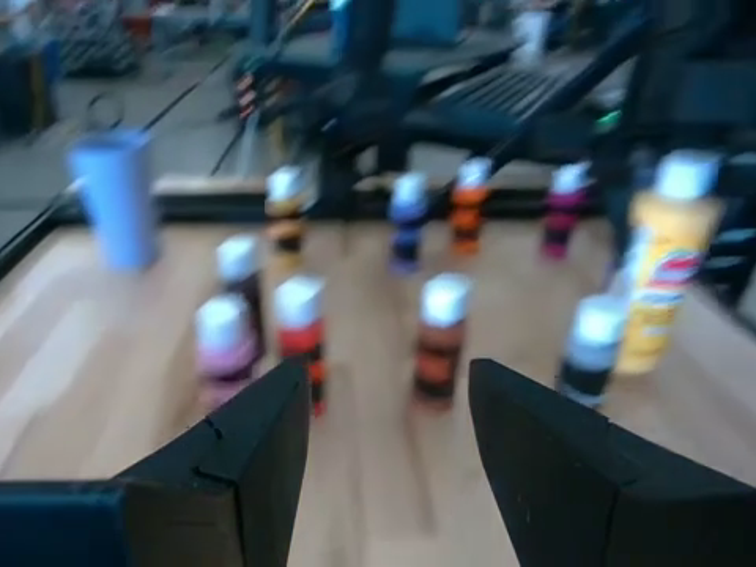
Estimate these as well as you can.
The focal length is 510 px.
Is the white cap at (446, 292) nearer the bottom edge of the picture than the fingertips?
No.
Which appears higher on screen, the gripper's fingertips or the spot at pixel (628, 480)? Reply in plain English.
In the shot, the gripper's fingertips appear higher than the spot at pixel (628, 480).
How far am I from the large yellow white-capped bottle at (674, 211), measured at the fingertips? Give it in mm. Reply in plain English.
Distance from the fingertips to the large yellow white-capped bottle: 300 millimetres.
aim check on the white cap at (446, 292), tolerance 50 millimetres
No
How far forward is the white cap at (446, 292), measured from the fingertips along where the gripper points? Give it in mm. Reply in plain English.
Looking down the gripper's axis, the fingertips are behind the white cap at (446, 292) by 211 millimetres.
